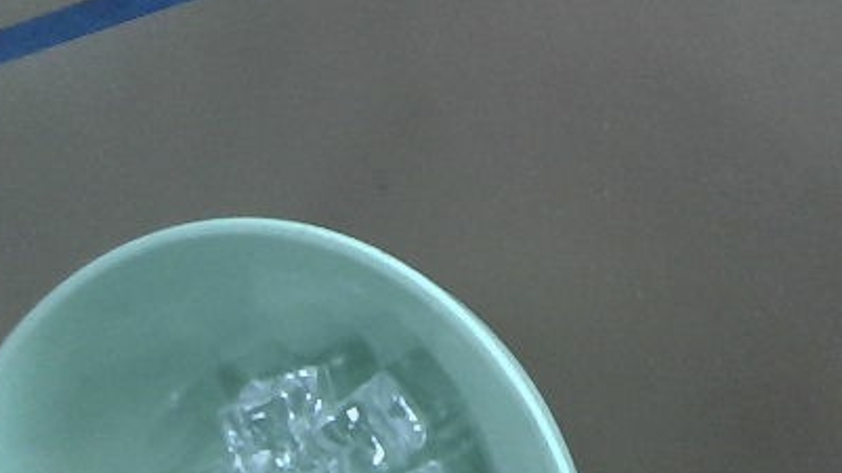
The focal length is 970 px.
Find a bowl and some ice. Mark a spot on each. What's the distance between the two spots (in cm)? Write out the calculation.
Bowl: pixel (55, 469), depth ≈ 21.2 cm
Ice: pixel (372, 436), depth ≈ 22.2 cm
Offset in the image plane ≈ 6.8 cm
Depth offset = 22.2 − 21.2 = 1.0 cm
Straight-line distance = √(offset in the image plane² + depth offset²) = √(6.8² + 1.0²) = 6.9 cm
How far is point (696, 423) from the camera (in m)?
0.212
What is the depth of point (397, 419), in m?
0.221
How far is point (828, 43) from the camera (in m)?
0.216
